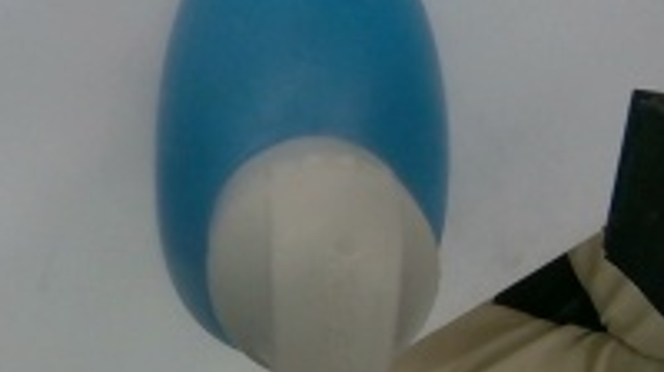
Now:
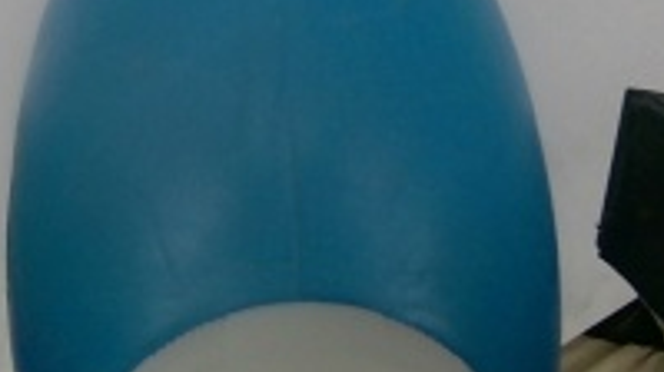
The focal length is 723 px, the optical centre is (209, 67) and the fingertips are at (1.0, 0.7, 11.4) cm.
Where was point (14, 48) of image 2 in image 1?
[76, 33]
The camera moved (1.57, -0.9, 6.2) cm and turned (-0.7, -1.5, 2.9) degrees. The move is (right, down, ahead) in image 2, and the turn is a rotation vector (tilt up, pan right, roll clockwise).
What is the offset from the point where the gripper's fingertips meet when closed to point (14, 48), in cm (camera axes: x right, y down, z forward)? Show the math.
In image 1: (76, 33)
Lens distortion: small
Corrected for the turn = (76, 33) rotated by (0.7, 1.5, -2.9) degrees = (94, 31)
Parallax in x = 94 - 14 = 80 px
Pixels from centre = 94 - 209 = -115 px
Depth = (focal length · move right - pixels from centre · move ahead) / parallax = (723 · 1.57 - (-115) · 6.2) / 80 = (1135.11 - (-713)) / 80 = 1848.11 / 80 = 23.1 cm
Right of the camera = (x - centre x) · depth / focal length = (14 - 209) · 23.1 / 723 = -6.2 cm
Down from the camera = (y - centre y) · depth / focal length = (48 - 67) · 23.1 / 723 = -0.6 cm
Offset = (right, down, depth) - fingertips = (-6.2, -0.6, 23.1) - (1.0, 0.7, 11.4) = (-7.2, -1.3, 11.7) cm
Between the fingers? no
